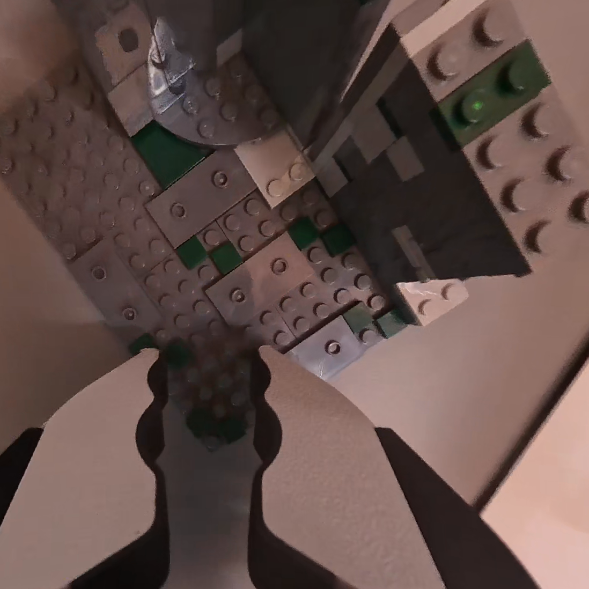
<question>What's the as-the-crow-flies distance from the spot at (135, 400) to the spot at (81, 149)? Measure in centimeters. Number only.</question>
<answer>8.9</answer>
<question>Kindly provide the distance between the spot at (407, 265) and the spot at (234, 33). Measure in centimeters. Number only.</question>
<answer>7.8</answer>
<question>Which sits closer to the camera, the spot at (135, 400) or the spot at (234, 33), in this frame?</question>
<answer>spot at (135, 400)</answer>
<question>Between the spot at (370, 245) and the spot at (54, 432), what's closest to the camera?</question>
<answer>spot at (54, 432)</answer>
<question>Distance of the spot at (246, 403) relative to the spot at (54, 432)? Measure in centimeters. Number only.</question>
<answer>7.5</answer>
